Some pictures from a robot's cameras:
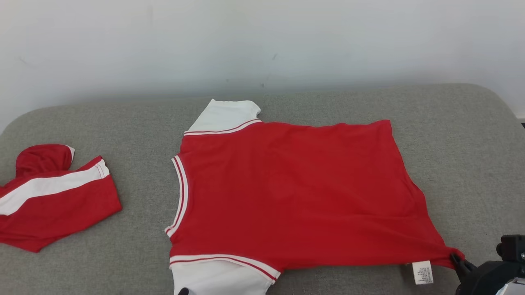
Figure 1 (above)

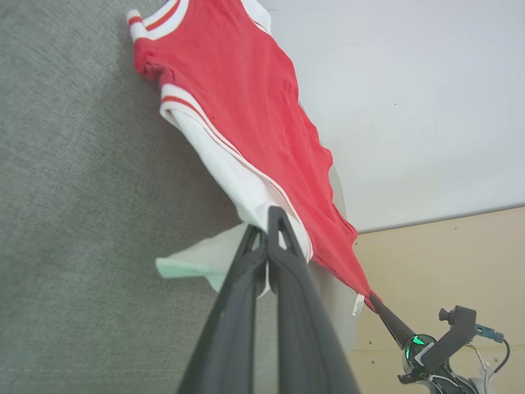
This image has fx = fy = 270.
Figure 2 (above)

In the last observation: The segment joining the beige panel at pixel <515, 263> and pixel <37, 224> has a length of 1.48 metres.
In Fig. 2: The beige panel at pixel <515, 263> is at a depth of 1.02 metres.
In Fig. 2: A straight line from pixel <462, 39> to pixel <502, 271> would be 0.98 metres long.
